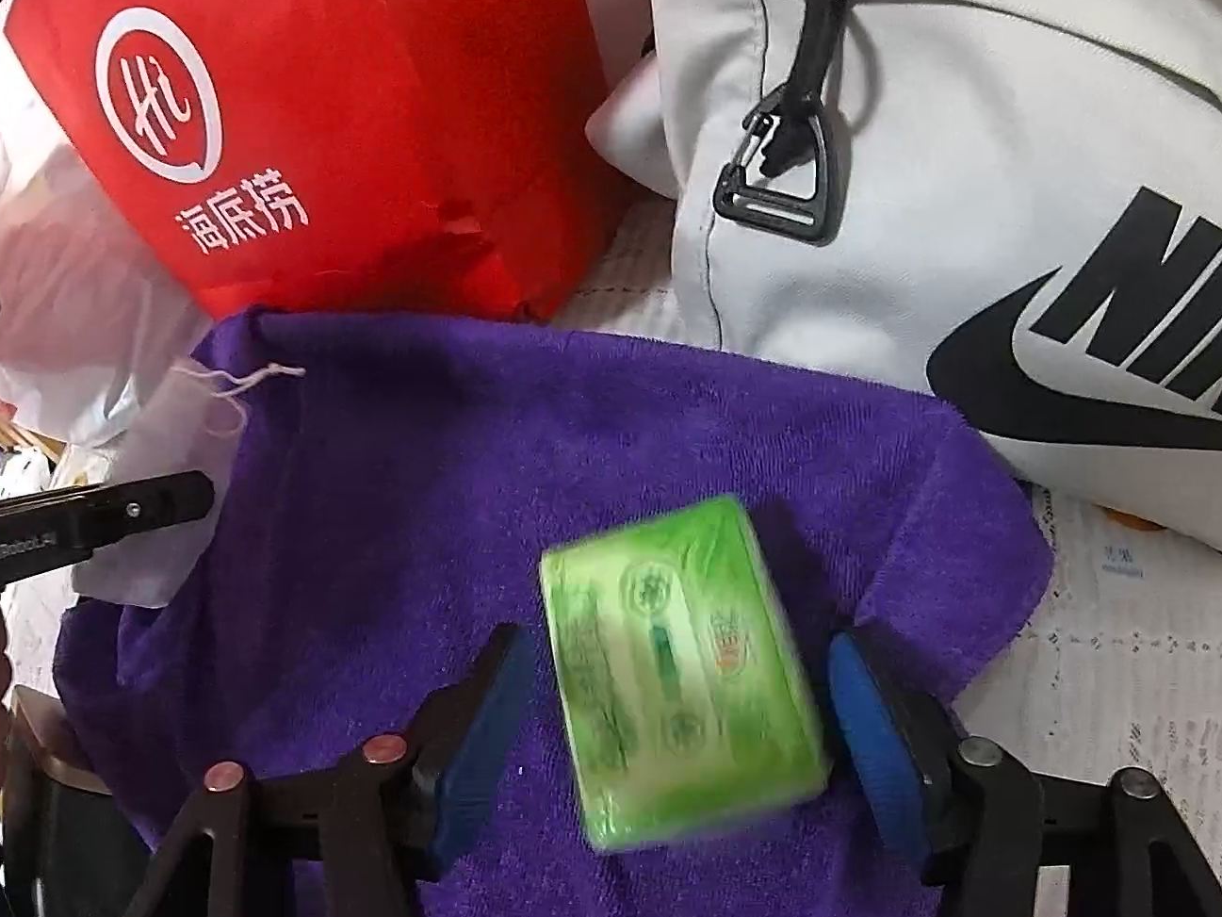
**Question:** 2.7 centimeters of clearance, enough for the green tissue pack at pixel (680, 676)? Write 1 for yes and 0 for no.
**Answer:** 0

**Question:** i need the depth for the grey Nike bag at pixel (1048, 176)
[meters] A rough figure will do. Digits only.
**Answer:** 0.09

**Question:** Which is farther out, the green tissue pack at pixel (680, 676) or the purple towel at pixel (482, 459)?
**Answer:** purple towel

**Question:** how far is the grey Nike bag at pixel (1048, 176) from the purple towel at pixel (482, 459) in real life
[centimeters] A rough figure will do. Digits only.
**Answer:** 18

